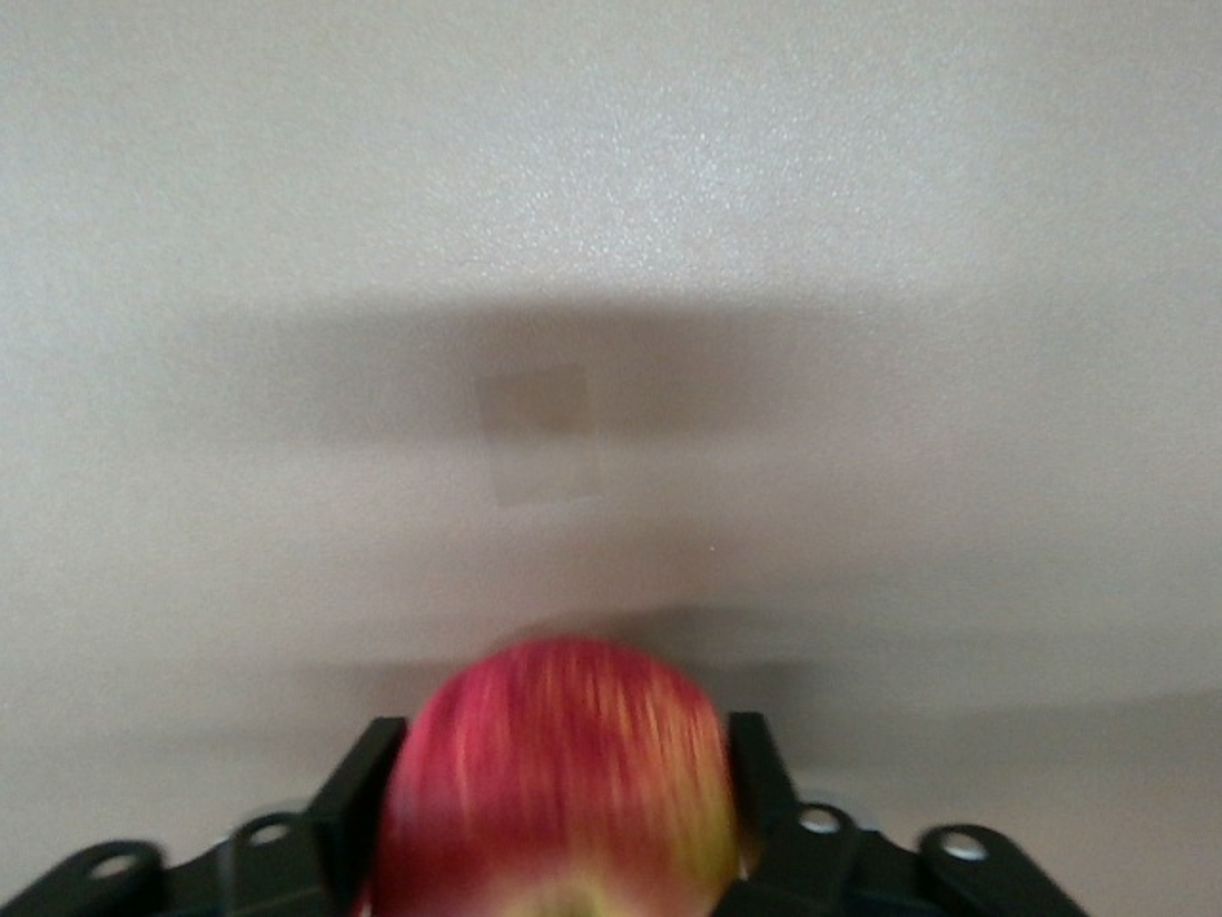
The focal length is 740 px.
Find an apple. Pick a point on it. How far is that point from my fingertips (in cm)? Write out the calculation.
Where the fingertips would meet: at (570, 746), depth ≈ 16.4 cm
Apple: at (558, 788), depth ≈ 11.2 cm
Ahead = object depth - fingertip depth = 11.2 - 16.4 = -5.2 cm
Right of the fingertips ≈ 0.1 cm
Down from the fingertips ≈ -1.3 cm
Straight-line distance = √(ahead² + right² + down²) = √((-5.2)² + 0.1² + (-1.3)²) = 5.4 cm
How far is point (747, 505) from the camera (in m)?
0.16
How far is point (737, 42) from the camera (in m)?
0.14
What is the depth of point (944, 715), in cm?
17.2
